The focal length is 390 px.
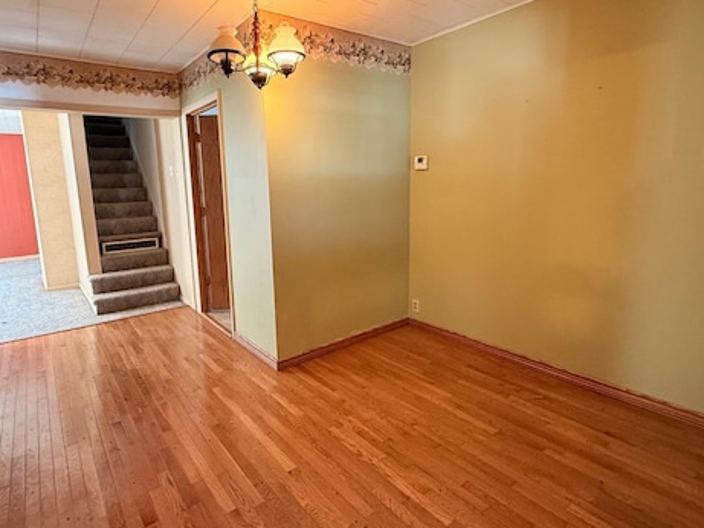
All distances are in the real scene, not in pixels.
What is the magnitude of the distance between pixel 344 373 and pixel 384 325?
2.69ft

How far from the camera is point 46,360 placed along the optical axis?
2970 mm

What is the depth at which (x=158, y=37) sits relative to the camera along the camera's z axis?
2668 mm

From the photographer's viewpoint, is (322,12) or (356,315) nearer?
(322,12)

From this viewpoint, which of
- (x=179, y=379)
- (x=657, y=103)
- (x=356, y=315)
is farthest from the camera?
(x=356, y=315)

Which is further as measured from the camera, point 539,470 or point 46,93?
point 46,93

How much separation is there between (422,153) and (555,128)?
104 cm

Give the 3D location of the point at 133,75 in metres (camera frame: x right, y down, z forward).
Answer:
(-2.06, -1.78, 3.35)

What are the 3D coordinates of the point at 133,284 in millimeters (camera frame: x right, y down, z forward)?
(-2627, 242, 4380)

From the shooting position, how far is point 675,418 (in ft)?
8.11

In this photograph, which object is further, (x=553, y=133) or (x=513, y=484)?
(x=553, y=133)

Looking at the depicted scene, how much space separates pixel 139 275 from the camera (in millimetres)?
4409

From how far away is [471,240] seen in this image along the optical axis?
10.6 feet

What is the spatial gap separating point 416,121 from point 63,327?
3.96 metres

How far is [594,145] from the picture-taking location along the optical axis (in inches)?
99.2

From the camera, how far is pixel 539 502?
72.1 inches

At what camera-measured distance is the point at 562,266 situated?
2780mm

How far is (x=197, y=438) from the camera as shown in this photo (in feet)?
6.99

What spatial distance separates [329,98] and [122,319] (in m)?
3.10

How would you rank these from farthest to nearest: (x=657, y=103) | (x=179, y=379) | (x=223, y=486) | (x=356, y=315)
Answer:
(x=356, y=315) → (x=179, y=379) → (x=657, y=103) → (x=223, y=486)

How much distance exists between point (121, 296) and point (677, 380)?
4.70 m

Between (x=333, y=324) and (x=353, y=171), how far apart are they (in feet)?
4.08

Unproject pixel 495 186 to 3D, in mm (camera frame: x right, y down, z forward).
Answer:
(1031, -581, 3009)
